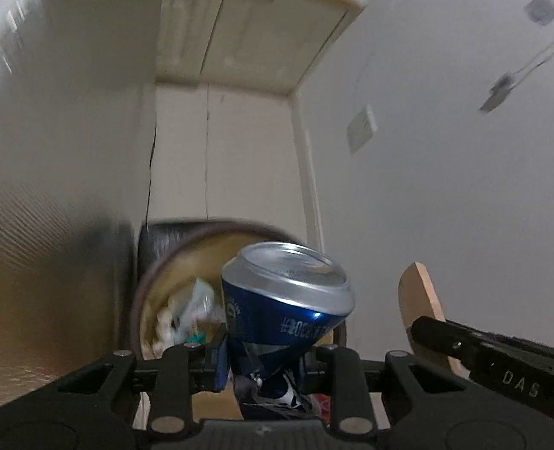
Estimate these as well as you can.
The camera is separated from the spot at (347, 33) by 31.2 inches.
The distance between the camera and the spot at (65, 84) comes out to 6.8 inches.
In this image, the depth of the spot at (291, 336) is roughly 3.8 inches.
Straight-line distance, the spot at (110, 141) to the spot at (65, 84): 7.2 inches.
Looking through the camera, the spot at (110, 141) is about 13.7 inches away.
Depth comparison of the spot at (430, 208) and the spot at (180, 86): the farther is the spot at (180, 86).
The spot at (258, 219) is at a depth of 37.0 inches.
